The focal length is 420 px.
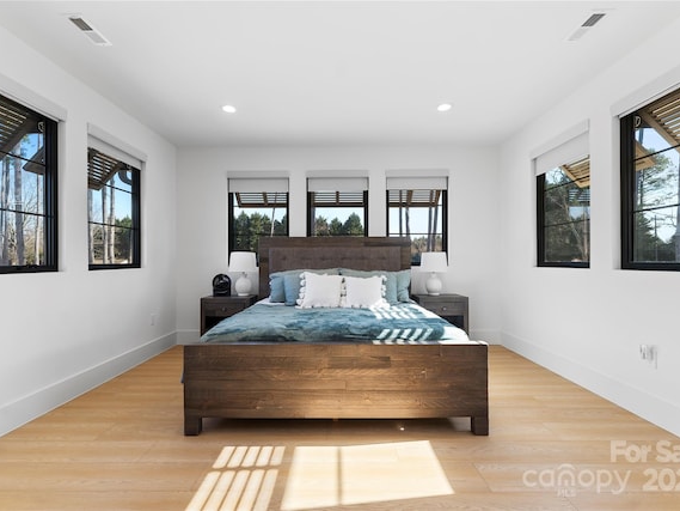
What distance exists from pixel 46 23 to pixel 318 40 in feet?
5.12

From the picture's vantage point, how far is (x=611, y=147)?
2.98m

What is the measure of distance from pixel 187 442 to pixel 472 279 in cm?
367

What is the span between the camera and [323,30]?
8.16 feet

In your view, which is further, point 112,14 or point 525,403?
point 525,403

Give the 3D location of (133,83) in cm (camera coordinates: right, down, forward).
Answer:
(-158, -132, 326)

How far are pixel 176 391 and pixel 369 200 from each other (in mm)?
2906

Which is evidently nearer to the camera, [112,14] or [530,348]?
[112,14]

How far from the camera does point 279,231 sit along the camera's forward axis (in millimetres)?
5155

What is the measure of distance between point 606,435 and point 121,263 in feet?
13.4

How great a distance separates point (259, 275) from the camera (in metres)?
4.82

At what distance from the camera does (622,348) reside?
2.86 m

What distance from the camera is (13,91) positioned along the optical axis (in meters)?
2.62

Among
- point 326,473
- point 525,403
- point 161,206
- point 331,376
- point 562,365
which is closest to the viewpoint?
point 326,473

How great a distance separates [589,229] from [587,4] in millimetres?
1779

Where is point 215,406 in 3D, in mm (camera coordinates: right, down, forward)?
(-717, 870, 2452)

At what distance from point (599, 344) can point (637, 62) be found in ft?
6.45

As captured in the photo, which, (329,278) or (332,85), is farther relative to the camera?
(329,278)

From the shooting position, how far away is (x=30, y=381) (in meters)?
2.73

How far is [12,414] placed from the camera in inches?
101

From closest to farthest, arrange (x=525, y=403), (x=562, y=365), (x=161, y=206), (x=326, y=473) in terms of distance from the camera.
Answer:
1. (x=326, y=473)
2. (x=525, y=403)
3. (x=562, y=365)
4. (x=161, y=206)

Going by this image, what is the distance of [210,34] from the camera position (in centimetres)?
254

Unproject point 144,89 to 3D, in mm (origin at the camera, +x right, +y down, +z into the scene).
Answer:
(-1549, -1314, 3372)
